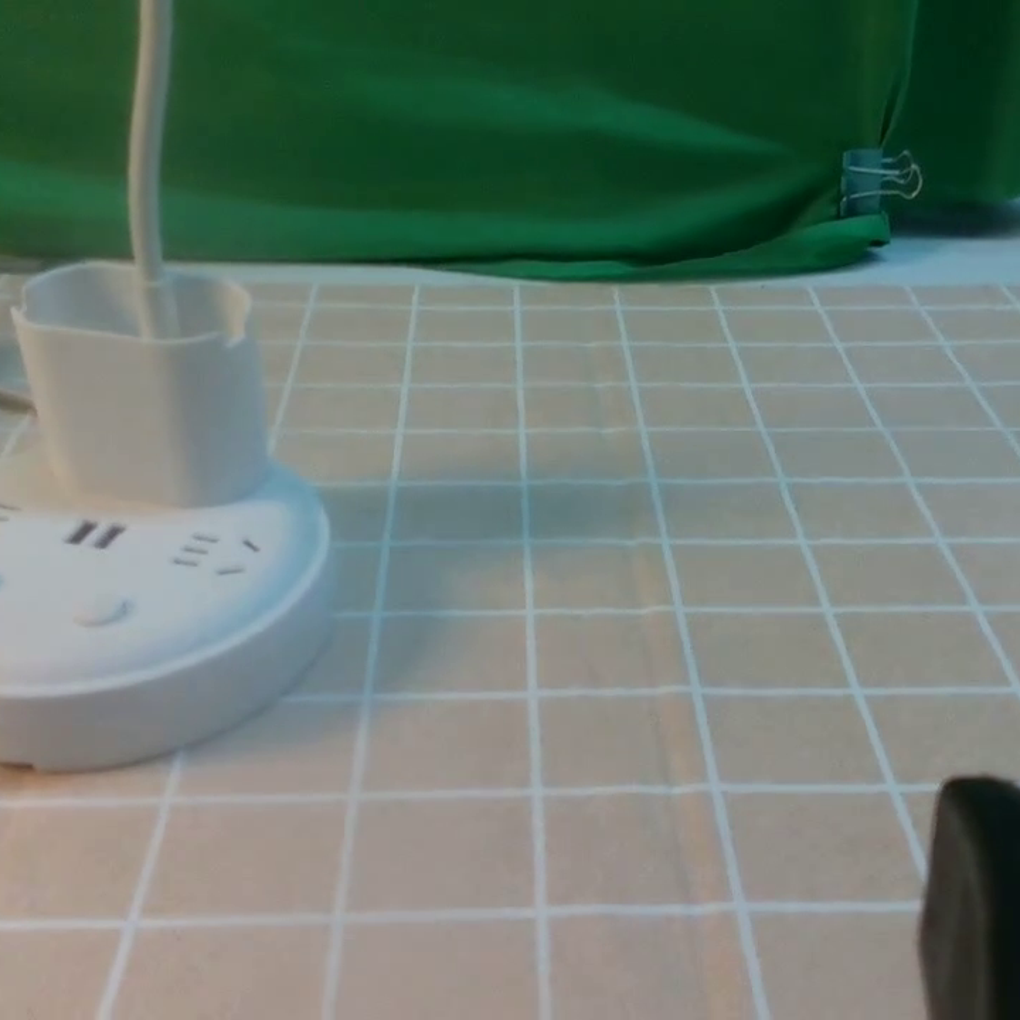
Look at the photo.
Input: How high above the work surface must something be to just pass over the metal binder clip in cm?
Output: 5.3 cm
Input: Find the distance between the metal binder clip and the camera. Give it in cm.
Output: 63.5 cm
